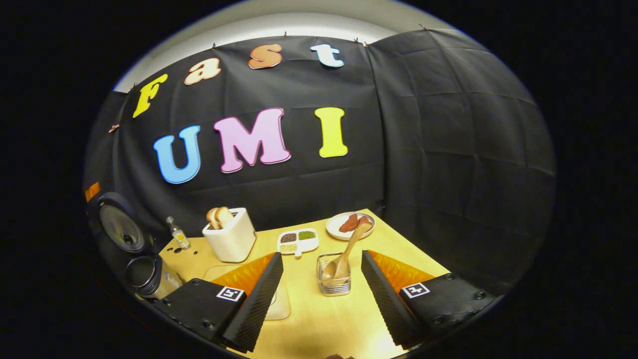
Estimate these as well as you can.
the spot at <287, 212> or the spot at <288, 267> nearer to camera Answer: Should be the spot at <288, 267>.
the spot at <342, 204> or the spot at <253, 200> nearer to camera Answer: Should be the spot at <253, 200>.
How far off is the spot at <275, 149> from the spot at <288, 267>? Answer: Straight line: 24.2 inches.
